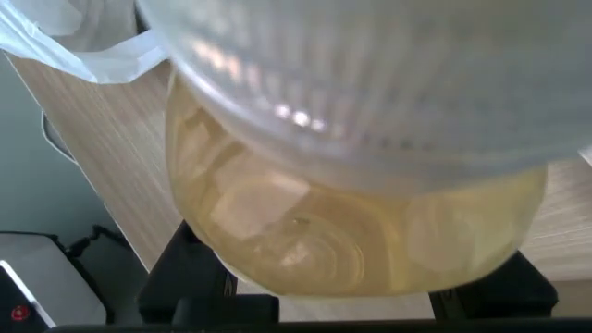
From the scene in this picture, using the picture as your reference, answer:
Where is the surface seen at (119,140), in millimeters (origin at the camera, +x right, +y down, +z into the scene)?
(-216, -33, 370)

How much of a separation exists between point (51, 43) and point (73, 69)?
0.030 meters

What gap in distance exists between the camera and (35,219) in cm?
89.0

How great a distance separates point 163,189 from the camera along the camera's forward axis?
36.2cm

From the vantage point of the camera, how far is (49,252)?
848 millimetres

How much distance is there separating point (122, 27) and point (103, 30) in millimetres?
28

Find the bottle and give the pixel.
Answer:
(351, 213)

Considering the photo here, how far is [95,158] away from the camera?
0.350 meters

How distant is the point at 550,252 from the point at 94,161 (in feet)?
2.174

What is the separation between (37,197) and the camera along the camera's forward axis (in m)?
0.916

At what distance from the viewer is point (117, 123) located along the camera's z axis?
378 mm

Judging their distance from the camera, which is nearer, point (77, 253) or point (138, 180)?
point (138, 180)

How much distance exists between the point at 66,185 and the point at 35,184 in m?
0.079

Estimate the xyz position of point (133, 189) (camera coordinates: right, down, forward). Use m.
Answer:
(-0.188, 0.026, 0.350)

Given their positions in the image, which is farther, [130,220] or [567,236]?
[567,236]

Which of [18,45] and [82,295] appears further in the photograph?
[82,295]

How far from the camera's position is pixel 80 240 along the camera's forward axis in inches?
35.80

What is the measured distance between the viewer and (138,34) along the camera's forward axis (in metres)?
0.432

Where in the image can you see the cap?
(371, 83)
